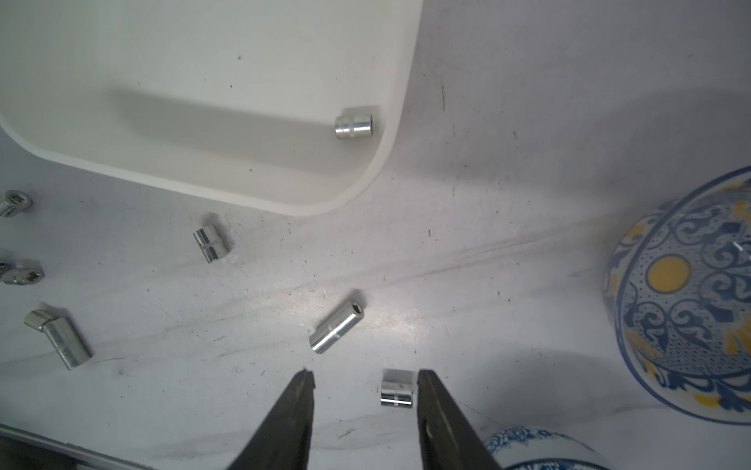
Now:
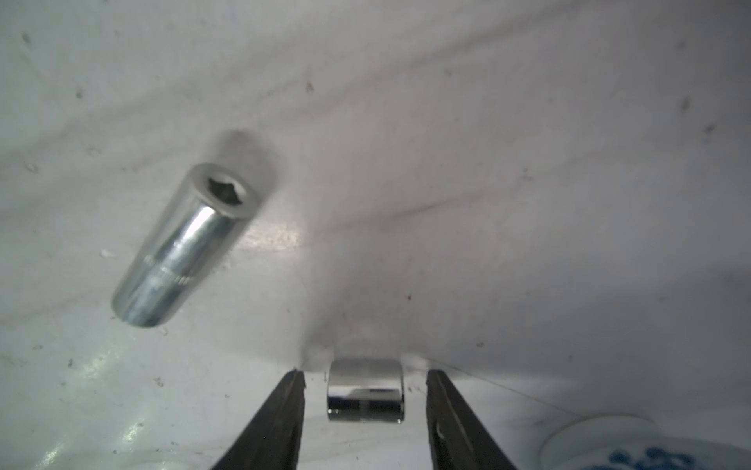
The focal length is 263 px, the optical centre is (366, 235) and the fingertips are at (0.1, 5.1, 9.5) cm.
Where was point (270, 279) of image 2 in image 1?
[361, 339]
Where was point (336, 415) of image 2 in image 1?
[384, 403]
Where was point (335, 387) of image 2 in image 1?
[385, 389]
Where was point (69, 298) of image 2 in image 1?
[278, 341]
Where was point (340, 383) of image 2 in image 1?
[387, 388]
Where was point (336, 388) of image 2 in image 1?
[386, 390]
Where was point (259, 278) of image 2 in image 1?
[357, 338]
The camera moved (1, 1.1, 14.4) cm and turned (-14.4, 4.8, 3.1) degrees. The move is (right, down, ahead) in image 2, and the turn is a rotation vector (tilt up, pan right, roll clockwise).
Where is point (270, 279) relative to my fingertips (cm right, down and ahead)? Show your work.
In image 1: (361, 339)
Lens distortion: small
Without the rotation = (361, 339) rotated by (14.4, -4.8, -3.1) degrees = (343, 269)
Disparity in x = 343 − 270 = 73 px
Pixels from centre = 343 − 366 = -23 px
Depth = (focal length × move right − pixels from centre × move ahead) / disparity = (263 × 1 − (-23) × 14.4) / 73 = (263 − (-331.2)) / 73 = 594.2 / 73 = 8.1 cm
Right of the camera = (x − centre x) × depth / focal length = (270 − 366) × 8.1 / 263 = -3.0 cm
Down from the camera = (y − centre y) × depth / focal length = (279 − 235) × 8.1 / 263 = 1.4 cm
From the fingertips = (right, down, depth) − fingertips = (-3.0, 1.4, 8.1) − (0.1, 5.1, 9.5) = (-3.1, -3.7, -1.4) cm
Is that point where the fingertips would close? no
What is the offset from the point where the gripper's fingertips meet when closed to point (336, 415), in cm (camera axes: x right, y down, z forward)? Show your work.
In image 1: (384, 403)
Lens distortion: small, but non-square pixels can throw off triangulation
Estimated depth ≈ 9.0 cm
Right of the camera ≈ -1.0 cm
Down from the camera ≈ 5.7 cm
From the fingertips = (right, down, depth) − fingertips = (-1.0, 5.7, 9.0) − (0.1, 5.1, 9.5) = (-1.1, 0.6, -0.5) cm
Is that point where the fingertips would close? yes
